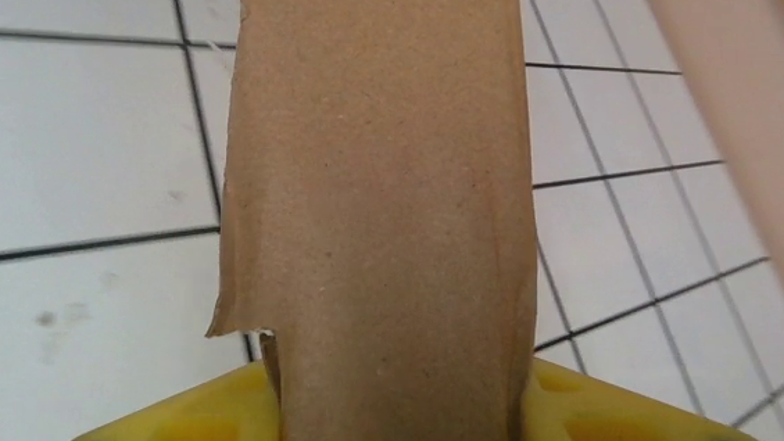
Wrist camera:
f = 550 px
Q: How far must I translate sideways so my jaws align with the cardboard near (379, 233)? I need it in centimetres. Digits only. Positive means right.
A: -0.4
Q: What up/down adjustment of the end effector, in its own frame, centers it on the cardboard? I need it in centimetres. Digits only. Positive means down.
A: -2.9
